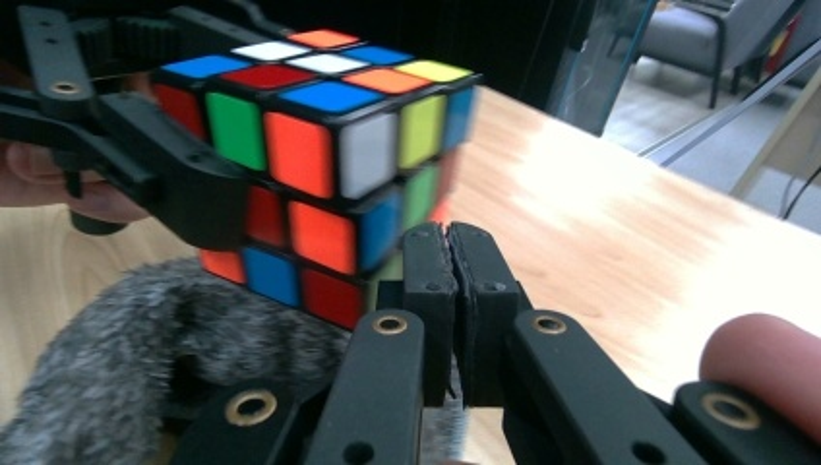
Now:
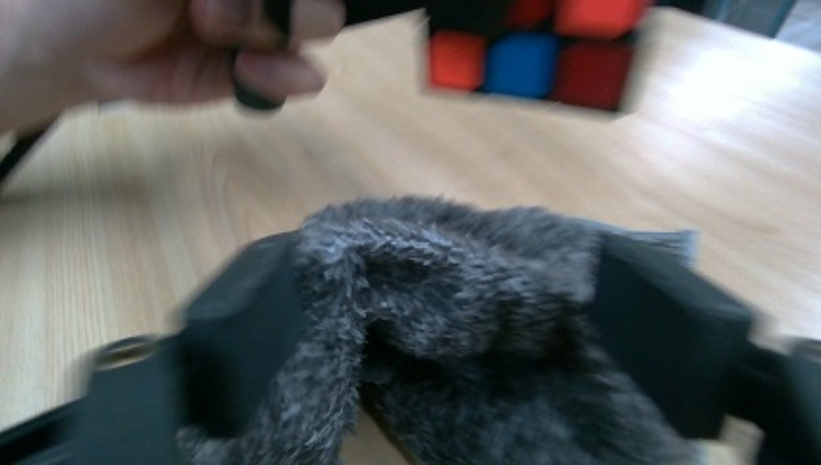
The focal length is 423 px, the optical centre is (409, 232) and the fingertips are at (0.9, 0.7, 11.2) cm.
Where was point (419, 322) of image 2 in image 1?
[218, 353]
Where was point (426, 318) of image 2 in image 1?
[224, 349]
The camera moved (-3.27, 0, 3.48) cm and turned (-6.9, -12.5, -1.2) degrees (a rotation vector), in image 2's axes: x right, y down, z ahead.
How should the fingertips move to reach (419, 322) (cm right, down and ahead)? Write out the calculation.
Same point in image 1: (218, 353)
Lens distortion: small
With the camera's turn undone = (218, 353) rotated by (6.9, 12.5, 1.2) degrees = (322, 290)
Shift in x = 322 − 419 = -97 px
Pixels from centre = 322 − 409 = -87 px
Depth = (focal length × move right − pixels from centre × move ahead) / shift = (423 × (-3.27) − (-87) × 3.48) / (-97) = (-1383.21 − (-302.76)) / (-97) = -1080.45 / (-97) = 11.1 cm
Right of the camera = (x − centre x) × depth / focal length = (419 − 409) × 11.1 / 423 = 0.3 cm
Down from the camera = (y − centre y) × depth / focal length = (322 − 232) × 11.1 / 423 = 2.4 cm
Offset = (right, down, depth) − fingertips = (0.3, 2.4, 11.1) − (0.9, 0.7, 11.2) = (-0.6, 1.7, -0.1) cm
Between the fingers? maybe
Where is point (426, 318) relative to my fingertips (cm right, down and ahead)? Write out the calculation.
Same point in image 1: (224, 349)
Lens distortion: small
With the camera's turn undone = (224, 349) rotated by (6.9, 12.5, 1.2) degrees = (327, 287)
Shift in x = 327 − 426 = -99 px
Pixels from centre = 327 − 409 = -82 px
Depth = (focal length × move right − pixels from centre × move ahead) / shift = (423 × (-3.27) − (-82) × 3.48) / (-99) = (-1383.21 − (-285.36)) / (-99) = -1097.85 / (-99) = 11.1 cm
Right of the camera = (x − centre x) × depth / focal length = (426 − 409) × 11.1 / 423 = 0.4 cm
Down from the camera = (y − centre y) × depth / focal length = (318 − 232) × 11.1 / 423 = 2.3 cm
Offset = (right, down, depth) − fingertips = (0.4, 2.3, 11.1) − (0.9, 0.7, 11.2) = (-0.5, 1.6, -0.1) cm
Between the fingers? maybe
